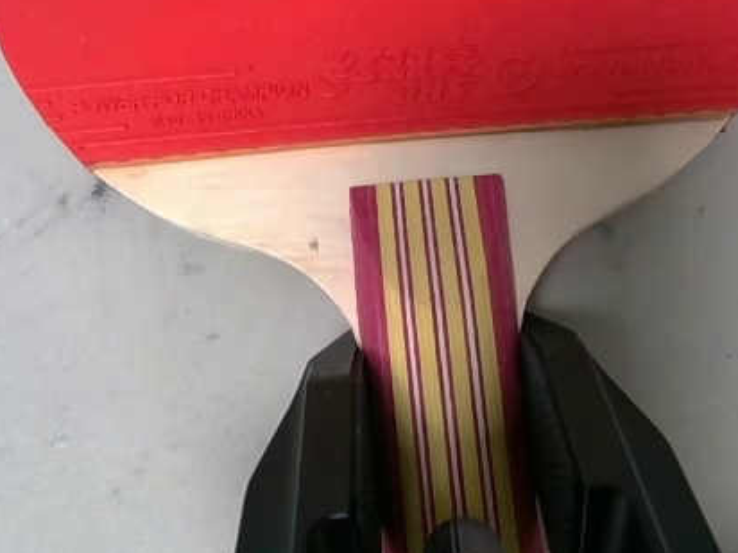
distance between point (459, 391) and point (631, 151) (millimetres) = 50
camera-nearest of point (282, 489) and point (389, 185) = point (282, 489)
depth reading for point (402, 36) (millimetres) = 118
